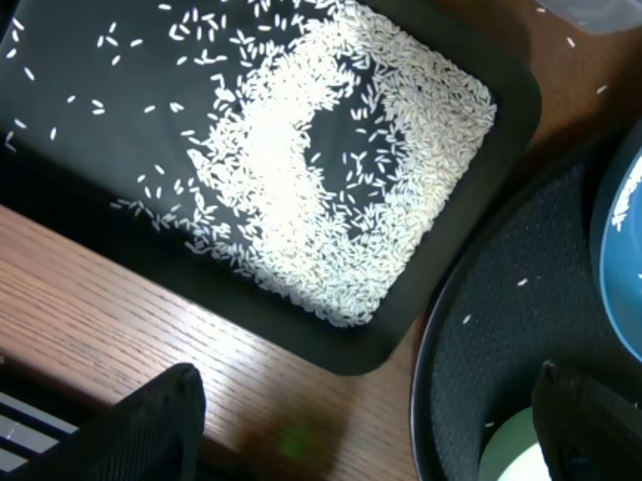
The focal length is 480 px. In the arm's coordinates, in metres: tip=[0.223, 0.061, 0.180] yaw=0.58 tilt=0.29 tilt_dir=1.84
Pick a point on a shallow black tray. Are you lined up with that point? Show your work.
Shallow black tray: at (42, 83)
Spot straight below the gripper: (340, 219)
Offset right in the picture ≈ -0.160 m
Offset up in the picture ≈ 0.076 m
Picture right, in the arm's axes = (cos(yaw), sin(yaw)) = (cos(0.58), sin(0.58)) = (0.836, 0.548)
Picture up, in the arm's axes = (-sin(yaw), cos(yaw)) = (-0.548, 0.836)
Move = offset right × picture right + offset up × picture up = -0.160 × (0.836, 0.548) + 0.076 × (-0.548, 0.836) = (-0.175, -0.024) m
New position = tip + move = (0.223, 0.061) + (-0.175, -0.024) = (0.048, 0.037) m
Length of the move = √((-0.175)² + (-0.024)²) = 0.177 m
Lined up (within 0.02 m)? 0.177 ≥ 0.02, so no
